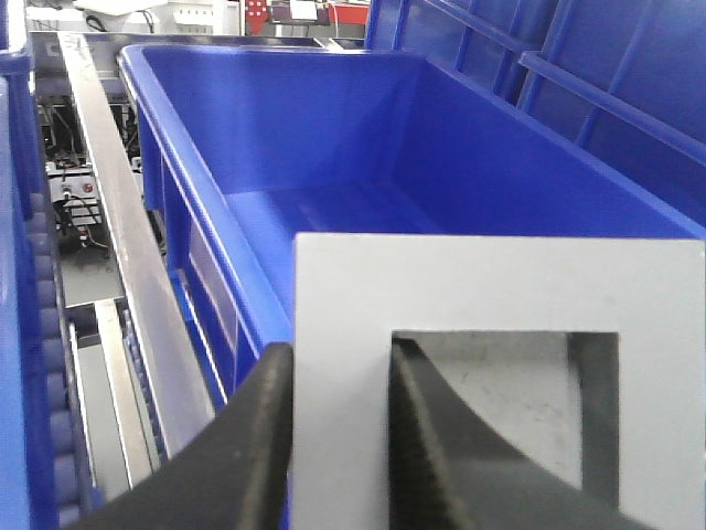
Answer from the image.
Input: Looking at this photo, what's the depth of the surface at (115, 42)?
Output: Depth: 957 mm.
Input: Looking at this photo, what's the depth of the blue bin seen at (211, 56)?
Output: Depth: 530 mm.
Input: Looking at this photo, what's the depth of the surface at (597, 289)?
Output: Depth: 117 mm.
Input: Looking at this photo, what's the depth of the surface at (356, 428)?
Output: Depth: 109 mm.
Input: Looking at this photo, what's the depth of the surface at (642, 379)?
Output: Depth: 116 mm.
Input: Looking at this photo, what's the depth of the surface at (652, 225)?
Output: Depth: 425 mm.
